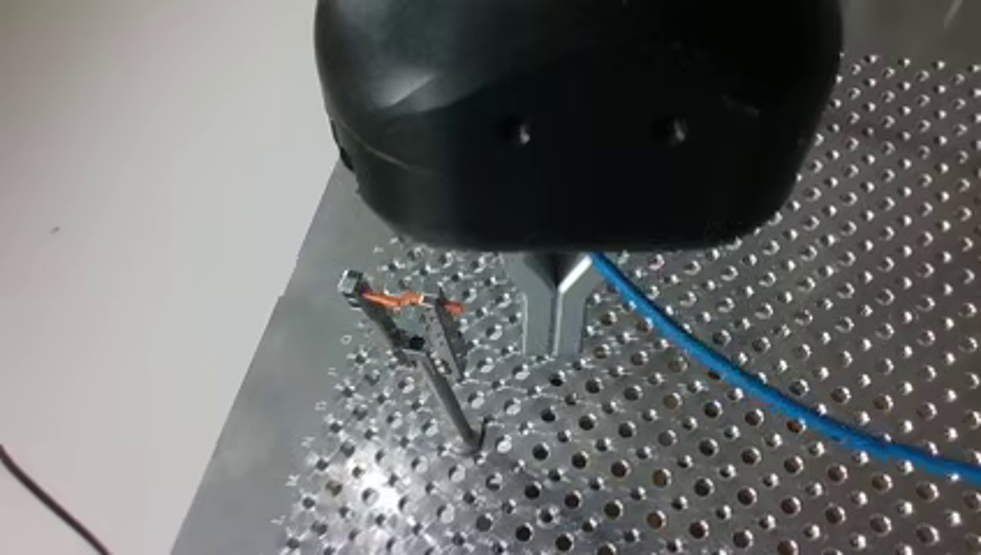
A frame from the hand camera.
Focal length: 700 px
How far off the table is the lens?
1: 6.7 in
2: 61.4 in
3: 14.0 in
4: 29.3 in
3
